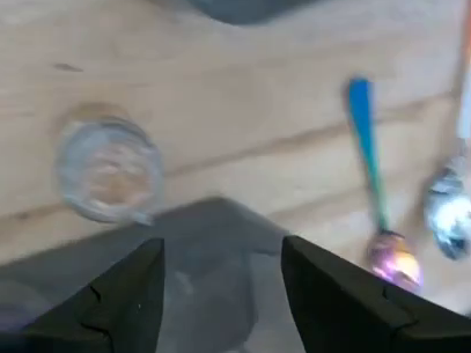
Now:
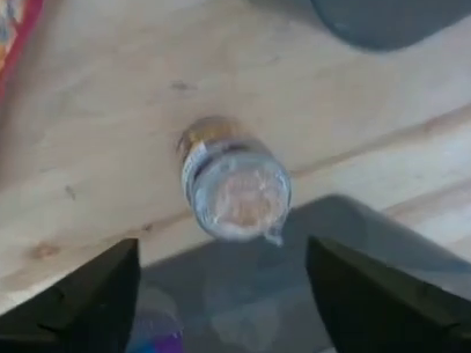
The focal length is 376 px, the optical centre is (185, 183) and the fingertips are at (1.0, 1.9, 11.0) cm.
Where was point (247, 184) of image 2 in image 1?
[115, 158]
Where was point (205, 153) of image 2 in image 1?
[78, 128]
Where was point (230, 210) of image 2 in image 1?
[99, 185]
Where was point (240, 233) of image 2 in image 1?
[108, 209]
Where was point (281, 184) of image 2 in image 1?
[152, 163]
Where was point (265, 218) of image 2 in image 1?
[133, 195]
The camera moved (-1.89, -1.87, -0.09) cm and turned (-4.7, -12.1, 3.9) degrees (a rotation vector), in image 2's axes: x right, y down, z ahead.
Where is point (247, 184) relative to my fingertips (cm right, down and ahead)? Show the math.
Match in image 1: (115, 158)
Lens distortion: small
Corrected for the turn = (115, 158) rotated by (4.7, 12.1, -3.9) degrees = (192, 129)
Shift in x = 192 - 247 = -55 px
Pixels from centre = 192 - 185 = 7 px
Depth = (focal length * move right - pixels from centre * move ahead) / shift = (376 * (-1.89) - 7 * (-0.09)) / (-55) = (-710.64 - (-0.63)) / (-55) = -710.01 / (-55) = 12.9 cm
Right of the camera = (x - centre x) * depth / focal length = (247 - 185) * 12.9 / 376 = 2.1 cm
Down from the camera = (y - centre y) * depth / focal length = (184 - 183) * 12.9 / 376 = 0.0 cm
Offset = (right, down, depth) - fingertips = (2.1, 0.0, 12.9) - (1.0, 1.9, 11.0) = (1.1, -1.9, 1.9) cm
Between the fingers? no
